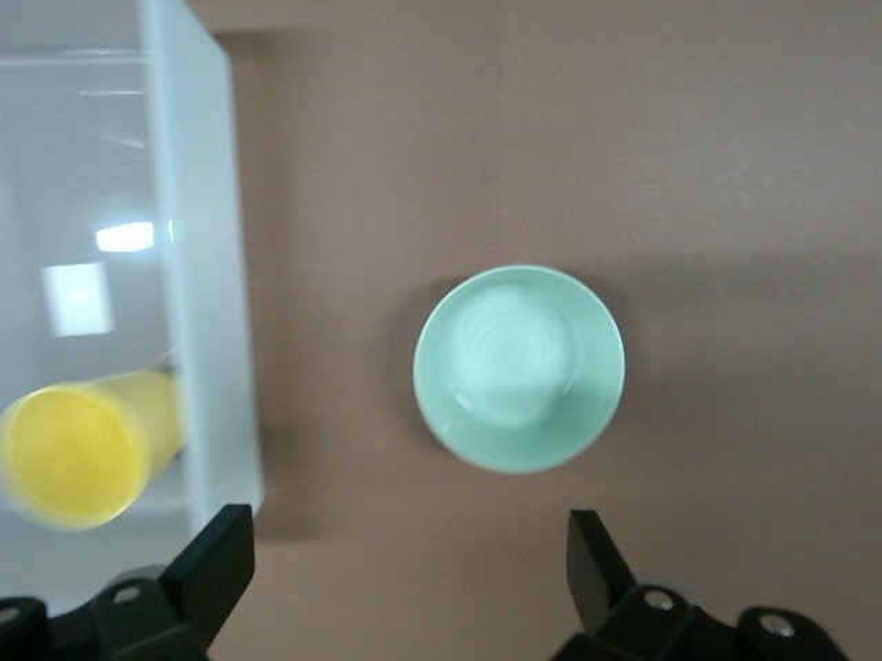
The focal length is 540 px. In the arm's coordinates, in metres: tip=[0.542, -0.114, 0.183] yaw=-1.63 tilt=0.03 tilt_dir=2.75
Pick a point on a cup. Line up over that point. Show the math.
Cup: pixel (87, 444)
Spot straight below the gripper: (430, 416)
Gap right in the image: about -0.185 m
Gap up in the image: about -0.006 m
Image right, in the arm's axes = (cos(yaw), sin(yaw)) = (cos(-1.63), sin(-1.63)) = (-0.059, -0.998)
Image up, in the arm's axes = (-sin(yaw), cos(yaw)) = (0.998, -0.059)
Move = gap right * image right + gap up * image up = -0.185 * (-0.059, -0.998) + (-0.006) * (0.998, -0.059) = (0.005, 0.185) m
Goal = tip + move = (0.542, -0.114) + (0.005, 0.185) = (0.547, 0.071) m
Distance to move = sqrt(0.005^2 + 0.185^2) = 0.185 m
Lined up before the move (within 0.02 m)? 0.185 >= 0.02, so no
